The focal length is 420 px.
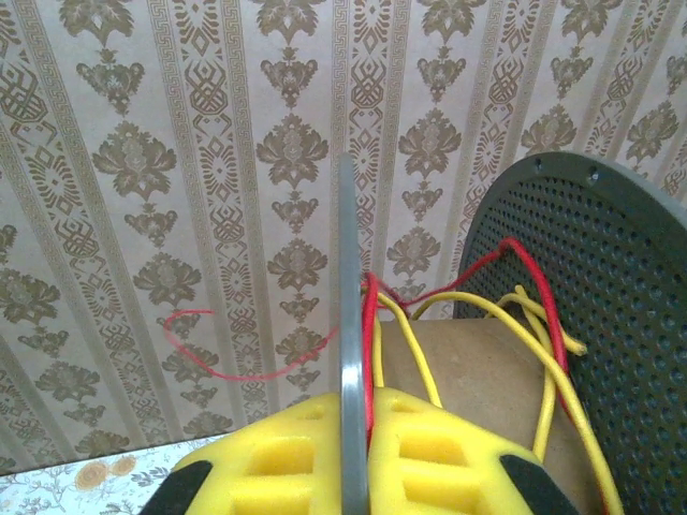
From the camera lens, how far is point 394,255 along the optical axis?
0.507 metres

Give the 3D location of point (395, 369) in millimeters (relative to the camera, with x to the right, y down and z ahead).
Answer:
(14, 32, 119)

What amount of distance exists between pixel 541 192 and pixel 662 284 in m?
0.053

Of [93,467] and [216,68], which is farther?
[93,467]

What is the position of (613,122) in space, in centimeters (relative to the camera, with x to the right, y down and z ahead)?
(30.1, -15.3, 46.8)

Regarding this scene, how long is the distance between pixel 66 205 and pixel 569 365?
42.2 centimetres

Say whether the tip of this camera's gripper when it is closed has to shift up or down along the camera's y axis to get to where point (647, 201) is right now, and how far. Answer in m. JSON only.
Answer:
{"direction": "up", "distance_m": 0.047}

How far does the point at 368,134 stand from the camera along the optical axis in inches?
16.16

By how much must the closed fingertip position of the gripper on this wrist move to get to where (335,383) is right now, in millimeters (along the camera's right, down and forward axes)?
(-19, 151, 525)

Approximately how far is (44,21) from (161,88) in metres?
0.084

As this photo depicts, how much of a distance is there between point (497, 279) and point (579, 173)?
0.063 meters

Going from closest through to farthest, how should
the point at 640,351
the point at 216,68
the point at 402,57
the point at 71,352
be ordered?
the point at 640,351
the point at 216,68
the point at 402,57
the point at 71,352

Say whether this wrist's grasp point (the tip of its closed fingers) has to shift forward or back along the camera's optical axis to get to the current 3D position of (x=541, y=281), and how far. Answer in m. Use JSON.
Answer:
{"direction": "forward", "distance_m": 0.037}

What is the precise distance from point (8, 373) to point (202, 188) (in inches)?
12.81

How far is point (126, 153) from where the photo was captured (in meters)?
0.367

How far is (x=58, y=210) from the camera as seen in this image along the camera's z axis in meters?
0.381

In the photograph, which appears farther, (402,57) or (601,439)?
(402,57)

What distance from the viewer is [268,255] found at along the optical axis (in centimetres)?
46.5

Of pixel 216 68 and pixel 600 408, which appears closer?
pixel 600 408

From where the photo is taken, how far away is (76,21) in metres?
0.306

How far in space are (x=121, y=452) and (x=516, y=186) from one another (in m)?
0.661

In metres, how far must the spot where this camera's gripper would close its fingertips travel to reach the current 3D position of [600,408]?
0.064

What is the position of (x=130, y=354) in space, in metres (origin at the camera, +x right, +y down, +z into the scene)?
(-0.260, 0.116, 0.498)

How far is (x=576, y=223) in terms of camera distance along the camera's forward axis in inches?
4.62

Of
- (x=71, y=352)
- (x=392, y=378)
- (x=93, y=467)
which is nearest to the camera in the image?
(x=392, y=378)

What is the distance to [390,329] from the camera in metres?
0.130

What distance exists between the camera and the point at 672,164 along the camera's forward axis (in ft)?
1.726
